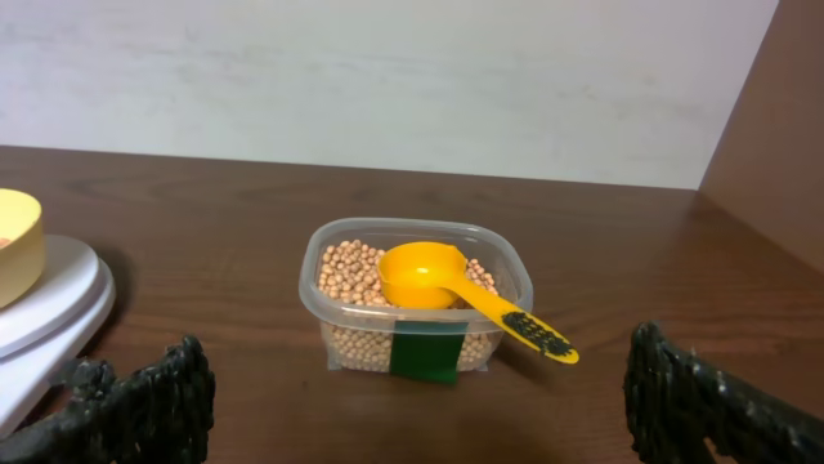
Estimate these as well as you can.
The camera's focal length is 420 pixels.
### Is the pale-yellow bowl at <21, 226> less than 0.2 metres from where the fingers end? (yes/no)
no

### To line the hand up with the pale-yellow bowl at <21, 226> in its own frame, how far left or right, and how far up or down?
left 0.269 metres and down 0.046 metres

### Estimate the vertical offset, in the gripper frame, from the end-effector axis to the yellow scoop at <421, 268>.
down 0.083 metres

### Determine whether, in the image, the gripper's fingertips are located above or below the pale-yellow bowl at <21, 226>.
below

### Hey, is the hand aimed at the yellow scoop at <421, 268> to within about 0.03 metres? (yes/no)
no

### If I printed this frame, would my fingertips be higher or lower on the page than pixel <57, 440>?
higher

